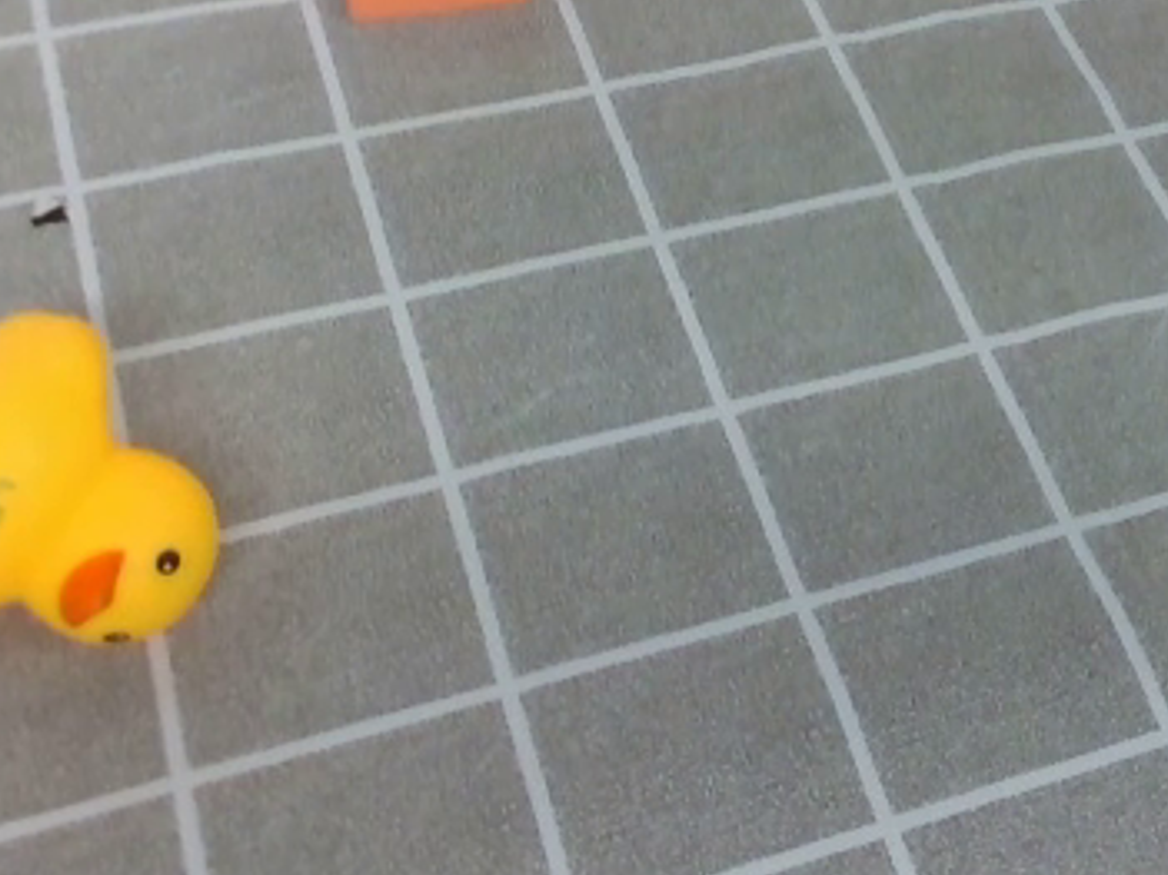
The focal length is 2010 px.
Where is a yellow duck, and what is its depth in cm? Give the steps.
Pixel: (11, 497)
Endpoints: (32, 610), (88, 326)
Size in the image = √((88 − 32)² + (610 − 326)²) = 289 px
Physical size ≈ 4.2 cm
Depth = focal length × physical size / size in the image = 2010 × 4.2 / 289 = 29.2 cm
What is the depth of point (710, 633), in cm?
32.6
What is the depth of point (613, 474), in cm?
34.2
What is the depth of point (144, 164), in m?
0.37
